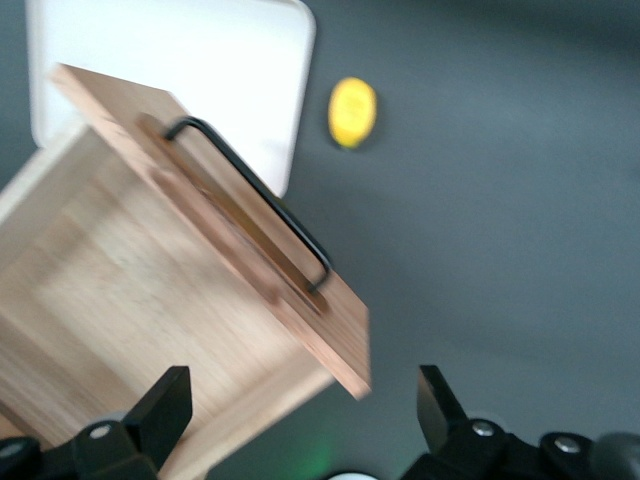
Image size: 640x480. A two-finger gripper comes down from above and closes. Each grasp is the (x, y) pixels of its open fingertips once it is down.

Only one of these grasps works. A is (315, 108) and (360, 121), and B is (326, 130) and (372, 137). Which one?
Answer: B

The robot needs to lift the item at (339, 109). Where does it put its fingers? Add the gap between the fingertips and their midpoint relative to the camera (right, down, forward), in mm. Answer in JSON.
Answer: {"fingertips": [[325, 113], [379, 112]], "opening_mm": 71, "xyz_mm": [37, -168, 508]}

